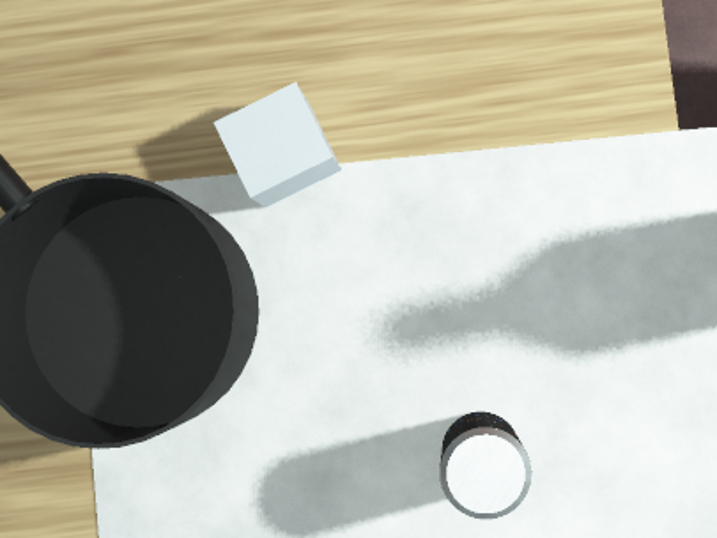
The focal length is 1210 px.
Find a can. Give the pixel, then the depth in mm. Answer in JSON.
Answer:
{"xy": [484, 466], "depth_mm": 690}

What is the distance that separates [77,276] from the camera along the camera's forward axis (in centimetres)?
84.7

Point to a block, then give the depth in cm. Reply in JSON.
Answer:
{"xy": [277, 146], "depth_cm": 77.8}

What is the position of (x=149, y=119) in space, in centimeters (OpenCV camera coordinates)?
(-14.6, -10.5, 85.4)

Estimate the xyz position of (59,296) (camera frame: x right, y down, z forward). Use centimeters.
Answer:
(-20.7, 1.9, 84.7)

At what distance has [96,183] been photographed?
0.775 meters

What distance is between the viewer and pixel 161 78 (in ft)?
2.803

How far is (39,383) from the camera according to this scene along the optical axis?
82.9 cm

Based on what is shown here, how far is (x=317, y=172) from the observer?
2.638 ft

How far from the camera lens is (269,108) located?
779mm

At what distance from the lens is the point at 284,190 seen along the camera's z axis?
31.86 inches

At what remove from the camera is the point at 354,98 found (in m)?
0.843
